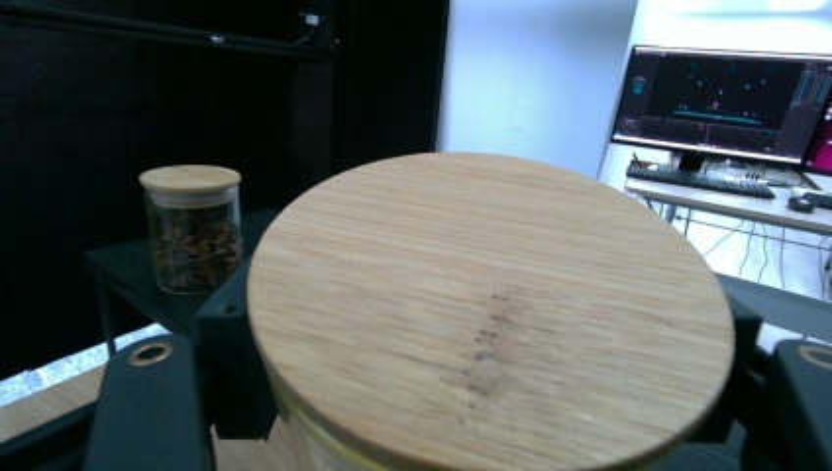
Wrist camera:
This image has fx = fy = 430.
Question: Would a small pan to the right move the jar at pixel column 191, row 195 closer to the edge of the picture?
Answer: Yes.

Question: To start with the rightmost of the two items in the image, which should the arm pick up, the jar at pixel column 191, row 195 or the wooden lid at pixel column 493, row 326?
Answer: The wooden lid.

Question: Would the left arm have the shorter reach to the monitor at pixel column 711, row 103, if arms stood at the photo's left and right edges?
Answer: No.

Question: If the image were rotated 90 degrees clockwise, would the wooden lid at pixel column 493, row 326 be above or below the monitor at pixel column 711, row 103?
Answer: Above.

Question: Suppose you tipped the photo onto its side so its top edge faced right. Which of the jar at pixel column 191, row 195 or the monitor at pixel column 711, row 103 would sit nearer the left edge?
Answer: The jar.

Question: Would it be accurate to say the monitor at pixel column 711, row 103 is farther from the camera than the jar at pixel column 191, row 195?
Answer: Yes.

